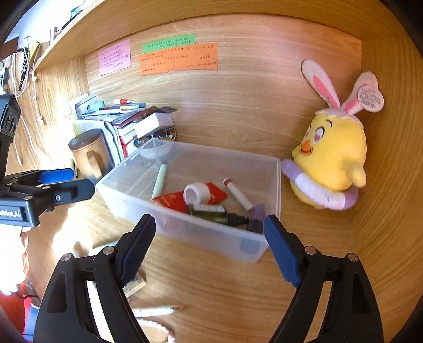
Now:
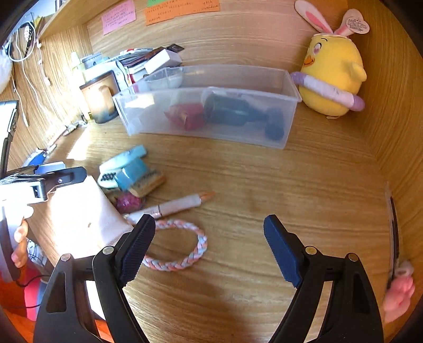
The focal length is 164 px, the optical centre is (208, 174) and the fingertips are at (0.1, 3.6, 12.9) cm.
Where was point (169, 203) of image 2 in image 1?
[147, 308]
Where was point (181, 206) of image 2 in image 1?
[157, 312]
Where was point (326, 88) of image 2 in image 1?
[317, 193]
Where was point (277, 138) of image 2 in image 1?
[251, 251]
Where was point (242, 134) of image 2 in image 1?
[217, 243]
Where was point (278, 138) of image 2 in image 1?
[252, 252]
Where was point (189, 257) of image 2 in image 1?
out of view
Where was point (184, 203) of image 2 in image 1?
[159, 311]
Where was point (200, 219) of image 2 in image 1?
[171, 323]
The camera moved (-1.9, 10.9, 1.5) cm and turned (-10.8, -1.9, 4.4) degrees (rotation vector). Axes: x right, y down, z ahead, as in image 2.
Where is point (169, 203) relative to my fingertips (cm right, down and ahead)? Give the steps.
In image 1: (147, 308)
Lens distortion: too large to triangulate
Estimated depth ≈ 14.8 cm
Right of the camera = (x − centre x) × depth / focal length = (169 − 208) × 14.8 / 164 = -3.5 cm
Down from the camera = (y − centre y) × depth / focal length = (203 − 174) × 14.8 / 164 = 2.6 cm
Offset = (right, down, depth) − fingertips = (-3.5, 2.6, 14.8) − (0.1, 3.6, 12.9) = (-3.6, -1.0, 1.9) cm
Between the fingers? no
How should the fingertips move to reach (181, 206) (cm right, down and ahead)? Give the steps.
In image 1: (157, 312)
Lens distortion: too large to triangulate
Estimated depth ≈ 14.7 cm
Right of the camera = (x − centre x) × depth / focal length = (181 − 208) × 14.7 / 164 = -2.4 cm
Down from the camera = (y − centre y) × depth / focal length = (206 − 174) × 14.7 / 164 = 2.9 cm
Offset = (right, down, depth) − fingertips = (-2.4, 2.9, 14.7) − (0.1, 3.6, 12.9) = (-2.5, -0.7, 1.8) cm
Between the fingers? no
